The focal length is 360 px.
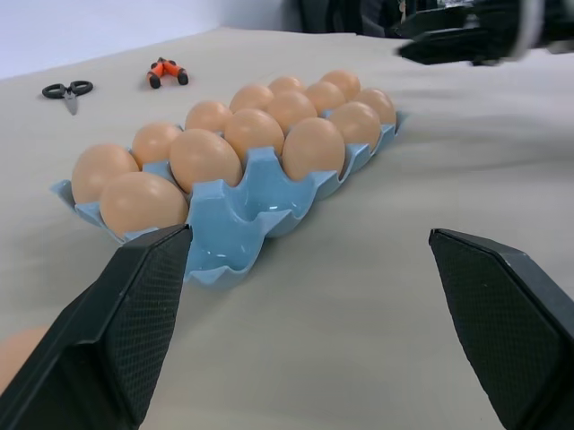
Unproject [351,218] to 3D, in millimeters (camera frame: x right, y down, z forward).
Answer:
(42, 1, 232)

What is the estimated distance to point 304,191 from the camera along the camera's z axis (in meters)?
0.204

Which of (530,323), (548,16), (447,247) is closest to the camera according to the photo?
(530,323)

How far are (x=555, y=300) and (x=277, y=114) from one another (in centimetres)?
22.5

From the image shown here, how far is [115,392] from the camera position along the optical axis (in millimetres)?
61

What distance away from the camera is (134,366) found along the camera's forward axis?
65 mm

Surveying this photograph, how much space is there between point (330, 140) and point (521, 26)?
0.171 metres

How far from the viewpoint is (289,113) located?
25.9 centimetres

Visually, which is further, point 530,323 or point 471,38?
point 471,38

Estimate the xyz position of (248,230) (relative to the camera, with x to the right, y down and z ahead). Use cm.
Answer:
(-2.0, 0.7, 18.4)

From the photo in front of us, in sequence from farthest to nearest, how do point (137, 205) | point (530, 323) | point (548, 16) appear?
point (548, 16)
point (137, 205)
point (530, 323)

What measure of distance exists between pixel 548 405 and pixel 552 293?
19mm

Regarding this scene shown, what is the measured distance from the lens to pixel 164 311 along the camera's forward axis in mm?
80

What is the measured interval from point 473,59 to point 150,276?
312 millimetres

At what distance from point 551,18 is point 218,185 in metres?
0.267

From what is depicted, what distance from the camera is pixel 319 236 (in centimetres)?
21.8

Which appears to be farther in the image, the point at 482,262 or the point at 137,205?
the point at 137,205

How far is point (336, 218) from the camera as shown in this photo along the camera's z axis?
233 millimetres

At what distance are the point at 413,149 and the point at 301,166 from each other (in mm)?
130

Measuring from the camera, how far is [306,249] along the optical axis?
209 millimetres

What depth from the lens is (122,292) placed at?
0.063m

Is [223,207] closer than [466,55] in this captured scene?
Yes

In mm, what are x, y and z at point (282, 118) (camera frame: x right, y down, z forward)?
(-3, -72, 258)
